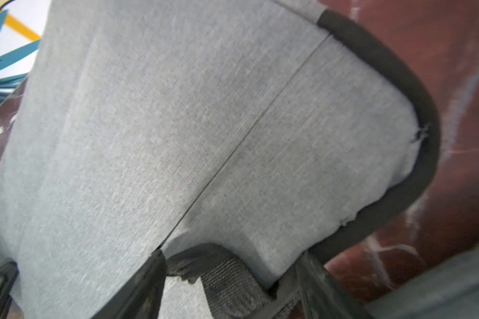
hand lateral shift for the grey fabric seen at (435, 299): Right: 83 mm
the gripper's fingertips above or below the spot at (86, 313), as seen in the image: Above
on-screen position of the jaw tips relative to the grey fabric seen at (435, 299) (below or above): Above
